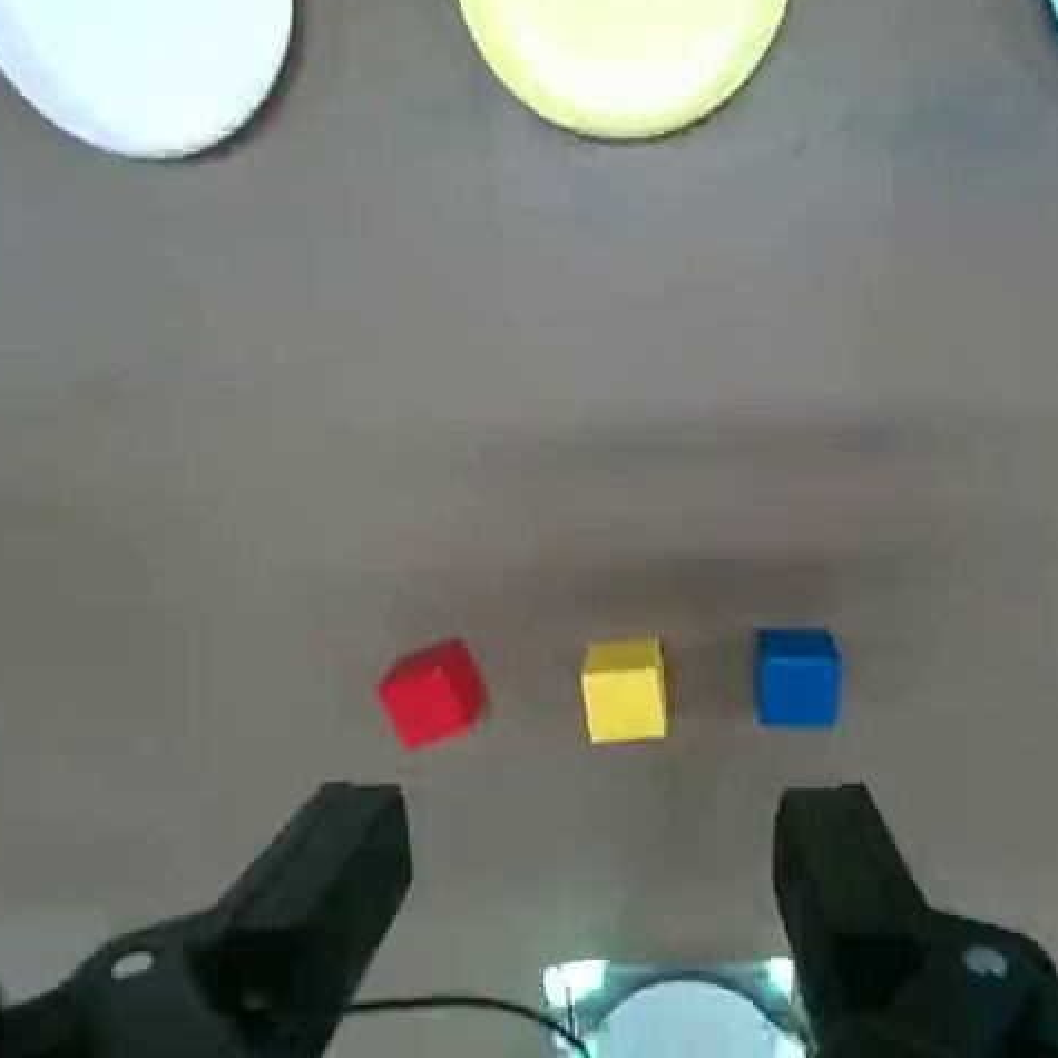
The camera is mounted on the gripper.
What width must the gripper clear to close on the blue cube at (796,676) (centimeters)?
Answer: 5.4 centimeters
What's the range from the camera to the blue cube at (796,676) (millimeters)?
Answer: 541 millimeters
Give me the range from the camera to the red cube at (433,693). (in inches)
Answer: 21.7 inches
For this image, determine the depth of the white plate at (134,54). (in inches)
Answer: 19.4 inches
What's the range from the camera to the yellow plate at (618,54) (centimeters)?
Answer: 48.1 centimeters
